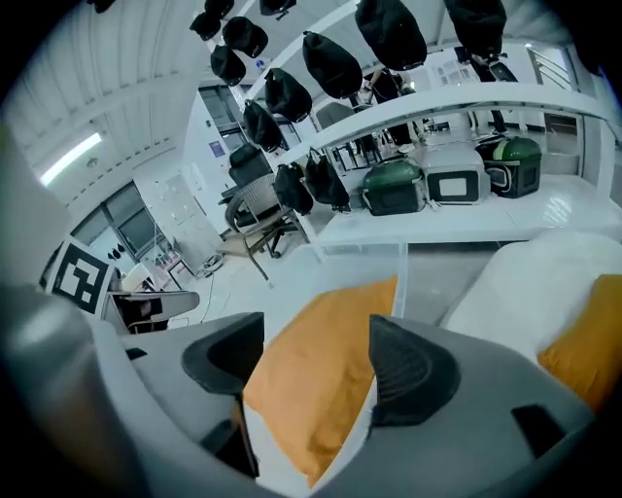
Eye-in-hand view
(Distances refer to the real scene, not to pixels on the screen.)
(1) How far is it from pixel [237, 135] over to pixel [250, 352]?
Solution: That's roughly 548.3 cm.
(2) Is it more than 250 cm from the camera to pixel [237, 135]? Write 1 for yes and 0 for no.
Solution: 1
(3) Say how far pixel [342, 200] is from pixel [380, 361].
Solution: roughly 56.7 cm
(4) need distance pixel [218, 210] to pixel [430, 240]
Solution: Roughly 369.2 cm.
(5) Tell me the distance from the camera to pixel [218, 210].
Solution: About 299.6 cm from the camera.
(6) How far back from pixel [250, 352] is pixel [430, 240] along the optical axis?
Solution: It's 43.2 cm deeper.
